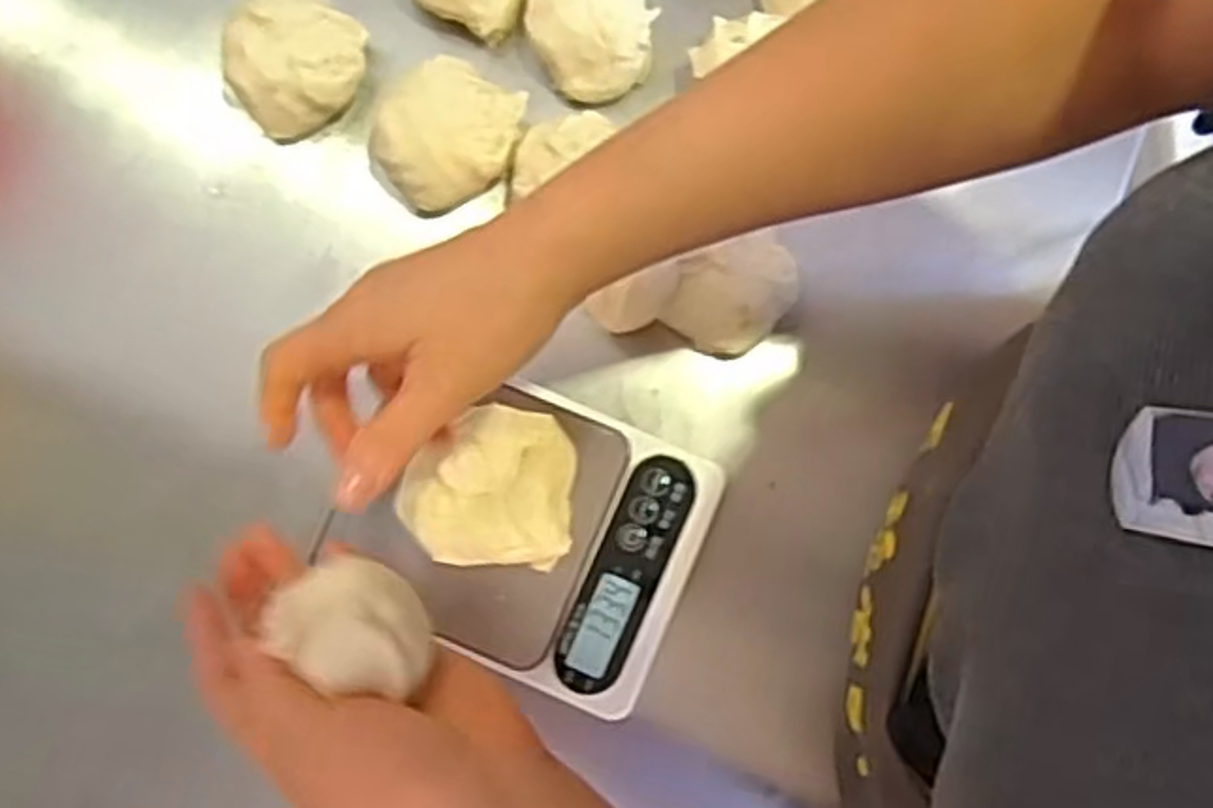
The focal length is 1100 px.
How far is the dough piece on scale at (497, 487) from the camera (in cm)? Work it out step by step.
Edges: (395, 491), (573, 491)
Real size ≈ 8.2 cm
Size in the image = 573 - 395 = 178 px
Depth = focal length × real size / size in the image = 1100 × 8.2 / 178 = 50.7 cm
